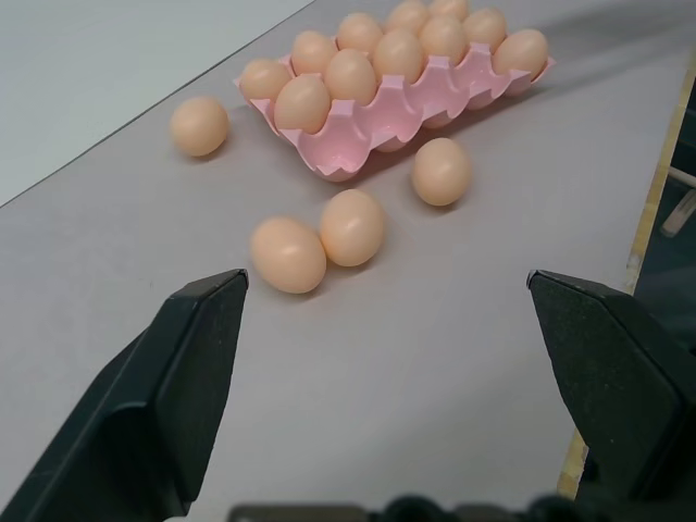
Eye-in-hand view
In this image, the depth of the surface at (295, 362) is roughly 21.8 centimetres.
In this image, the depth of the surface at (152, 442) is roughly 6.1 centimetres.
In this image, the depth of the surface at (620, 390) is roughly 7.1 centimetres.
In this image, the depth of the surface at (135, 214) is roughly 28.3 centimetres.
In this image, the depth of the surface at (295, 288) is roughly 23.3 centimetres.
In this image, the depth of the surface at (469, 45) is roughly 34.6 centimetres.
